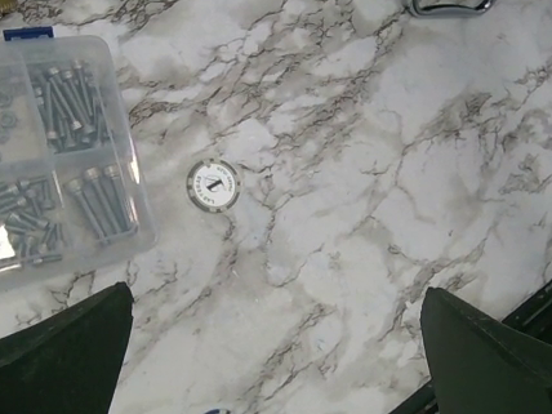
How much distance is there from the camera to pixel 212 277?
0.37m

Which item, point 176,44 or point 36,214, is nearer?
point 36,214

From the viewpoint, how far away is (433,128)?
475 mm

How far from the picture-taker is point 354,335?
416mm

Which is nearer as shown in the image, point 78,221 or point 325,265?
point 78,221

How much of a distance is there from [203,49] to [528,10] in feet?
1.25

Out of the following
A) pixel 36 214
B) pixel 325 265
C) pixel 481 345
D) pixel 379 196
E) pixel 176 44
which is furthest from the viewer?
pixel 379 196

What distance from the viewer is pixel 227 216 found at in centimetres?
38.1

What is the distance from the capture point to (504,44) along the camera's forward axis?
0.53m

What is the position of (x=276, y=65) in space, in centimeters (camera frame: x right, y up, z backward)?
(0.1, 11.3, -41.2)

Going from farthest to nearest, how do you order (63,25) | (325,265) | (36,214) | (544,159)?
(544,159), (325,265), (63,25), (36,214)

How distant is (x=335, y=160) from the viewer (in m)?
0.43

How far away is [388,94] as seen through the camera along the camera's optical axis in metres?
0.46

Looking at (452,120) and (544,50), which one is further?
(544,50)

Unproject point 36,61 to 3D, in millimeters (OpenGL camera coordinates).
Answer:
(-141, 86, -308)

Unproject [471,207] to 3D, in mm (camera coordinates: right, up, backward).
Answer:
(191, 0, -486)

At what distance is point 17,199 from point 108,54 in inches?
4.16

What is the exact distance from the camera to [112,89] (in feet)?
1.08

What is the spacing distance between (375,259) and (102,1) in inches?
11.33

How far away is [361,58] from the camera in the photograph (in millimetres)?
448

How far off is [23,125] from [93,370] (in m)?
0.25

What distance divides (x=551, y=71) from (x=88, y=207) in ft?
1.67

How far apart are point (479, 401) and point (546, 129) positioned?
528 mm
